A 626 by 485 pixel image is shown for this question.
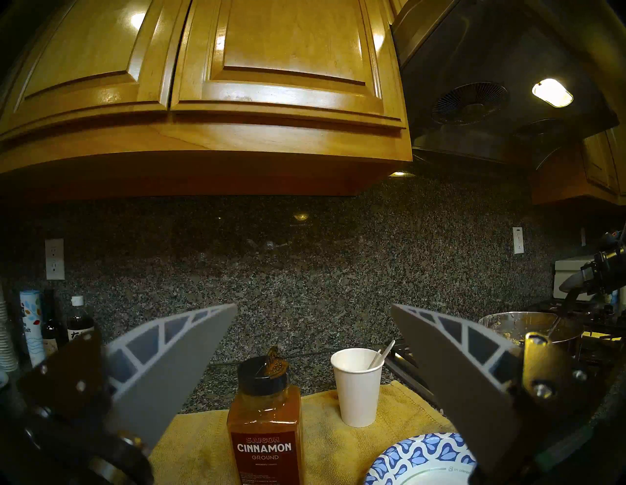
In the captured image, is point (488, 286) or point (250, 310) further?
point (488, 286)

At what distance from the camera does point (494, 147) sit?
77.5cm

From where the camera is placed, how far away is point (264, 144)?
0.38 meters

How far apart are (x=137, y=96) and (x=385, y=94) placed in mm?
431

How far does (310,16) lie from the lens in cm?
39.0

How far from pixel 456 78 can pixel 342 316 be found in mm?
675

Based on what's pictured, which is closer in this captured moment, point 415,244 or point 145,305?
point 145,305

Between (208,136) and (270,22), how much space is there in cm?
25.1

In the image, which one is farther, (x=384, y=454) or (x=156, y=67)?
(x=156, y=67)

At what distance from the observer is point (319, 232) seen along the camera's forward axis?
0.69 metres

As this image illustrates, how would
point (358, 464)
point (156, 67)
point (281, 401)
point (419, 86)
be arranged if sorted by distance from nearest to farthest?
1. point (281, 401)
2. point (358, 464)
3. point (156, 67)
4. point (419, 86)

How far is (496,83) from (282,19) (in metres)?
0.50

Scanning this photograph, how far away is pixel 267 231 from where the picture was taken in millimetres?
651

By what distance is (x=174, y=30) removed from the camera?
1.080 ft

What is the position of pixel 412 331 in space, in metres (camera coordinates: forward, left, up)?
(0.095, -0.042, -0.037)

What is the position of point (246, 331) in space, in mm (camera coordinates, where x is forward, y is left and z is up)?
(623, 175, -238)

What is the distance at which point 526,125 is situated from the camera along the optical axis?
0.62 metres

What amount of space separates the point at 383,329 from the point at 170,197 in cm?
72.0

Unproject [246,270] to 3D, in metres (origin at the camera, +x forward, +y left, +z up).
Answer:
(0.632, 0.177, -0.074)

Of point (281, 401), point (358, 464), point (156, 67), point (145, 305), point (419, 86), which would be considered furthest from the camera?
point (145, 305)

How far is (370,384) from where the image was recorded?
0.34 meters

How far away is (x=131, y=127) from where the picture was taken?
33.0 centimetres

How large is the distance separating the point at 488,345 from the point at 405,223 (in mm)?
741
